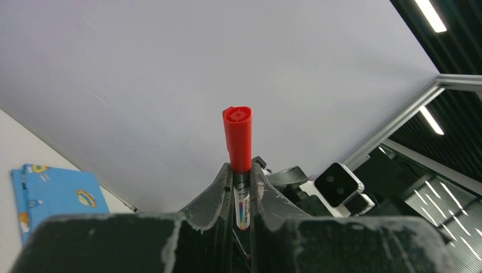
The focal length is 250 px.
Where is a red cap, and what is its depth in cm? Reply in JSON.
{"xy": [236, 115], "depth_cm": 11.0}
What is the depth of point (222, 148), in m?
0.756
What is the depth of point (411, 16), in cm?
232.0
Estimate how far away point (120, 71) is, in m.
0.680
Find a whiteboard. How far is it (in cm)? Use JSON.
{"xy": [126, 71], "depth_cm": 68.0}
